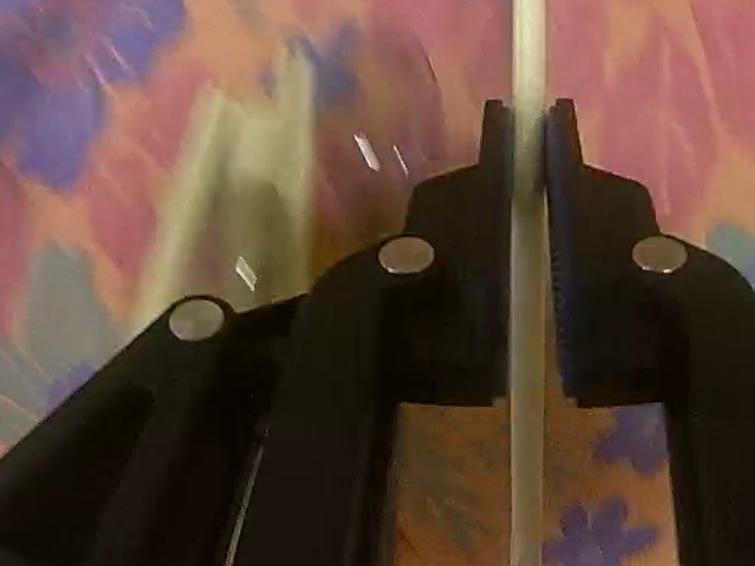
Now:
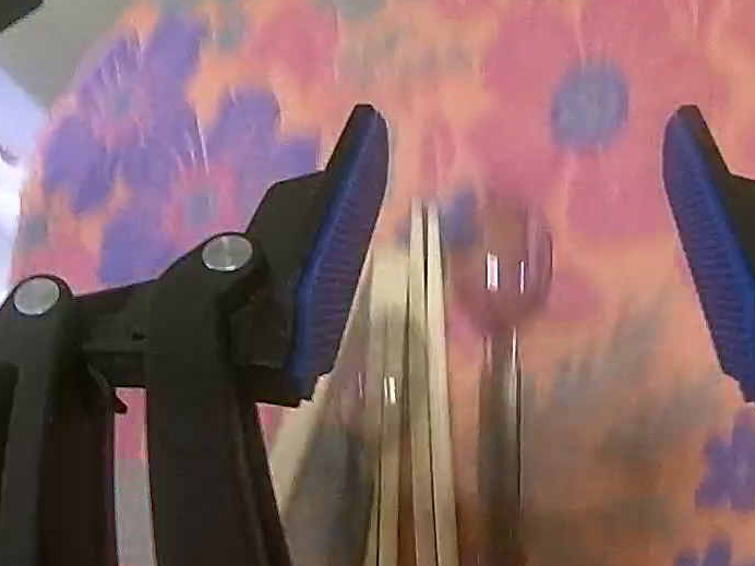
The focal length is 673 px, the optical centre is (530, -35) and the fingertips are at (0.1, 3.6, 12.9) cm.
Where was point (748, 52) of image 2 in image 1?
out of view
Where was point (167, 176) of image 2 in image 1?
out of view
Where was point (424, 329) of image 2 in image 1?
[289, 202]
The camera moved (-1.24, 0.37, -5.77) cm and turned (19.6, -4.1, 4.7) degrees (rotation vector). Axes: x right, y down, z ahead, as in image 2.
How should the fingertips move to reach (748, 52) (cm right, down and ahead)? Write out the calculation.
Match in image 1: out of view, so can't triangulate
Depth: about 24.3 cm
Right of the camera: about 8.3 cm
Down from the camera: about 3.3 cm
From the fingertips = (right, down, depth) - fingertips = (8.3, 3.3, 24.3) - (0.1, 3.6, 12.9) = (8.2, -0.3, 11.4) cm
Between the fingers? no
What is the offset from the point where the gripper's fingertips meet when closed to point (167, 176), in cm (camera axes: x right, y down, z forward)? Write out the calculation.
Match in image 1: out of view, so can't triangulate
Depth: about 26.6 cm
Right of the camera: about -16.7 cm
Down from the camera: about 9.7 cm
From the fingertips = (right, down, depth) - fingertips = (-16.7, 9.7, 26.6) - (0.1, 3.6, 12.9) = (-16.8, 6.1, 13.7) cm
Between the fingers? no
